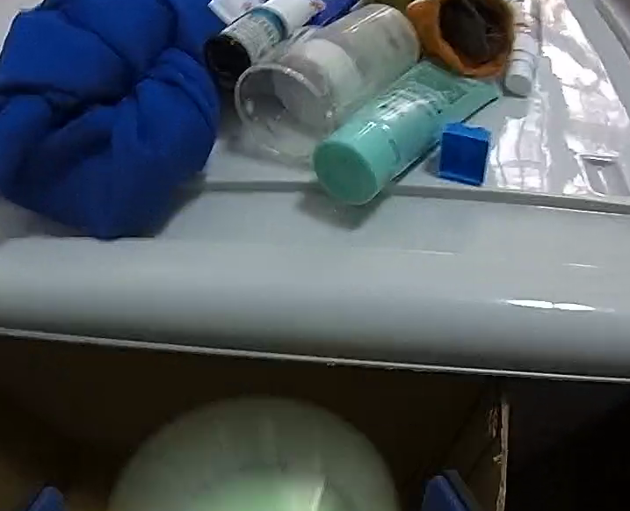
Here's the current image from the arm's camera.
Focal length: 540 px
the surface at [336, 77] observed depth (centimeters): 21.8
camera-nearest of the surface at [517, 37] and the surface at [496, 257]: surface at [496, 257]
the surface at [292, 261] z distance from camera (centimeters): 19.5
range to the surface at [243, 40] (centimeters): 21.3
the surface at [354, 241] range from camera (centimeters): 20.4
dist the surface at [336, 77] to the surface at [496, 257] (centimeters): 9.6
